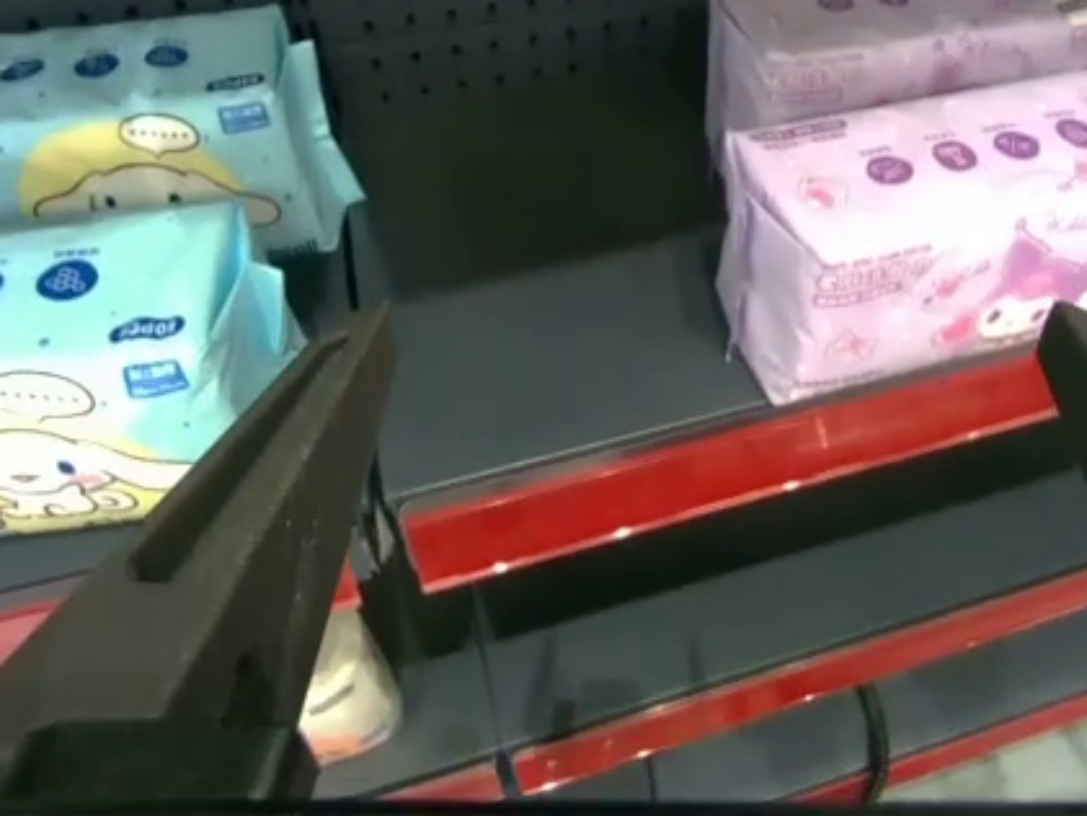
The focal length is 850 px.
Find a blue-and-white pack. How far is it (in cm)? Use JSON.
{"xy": [55, 362], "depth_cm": 28.8}
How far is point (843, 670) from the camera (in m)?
0.773
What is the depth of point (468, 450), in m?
0.387
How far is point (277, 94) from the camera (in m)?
0.398
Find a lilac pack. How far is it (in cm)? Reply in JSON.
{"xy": [951, 210], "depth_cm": 34.9}
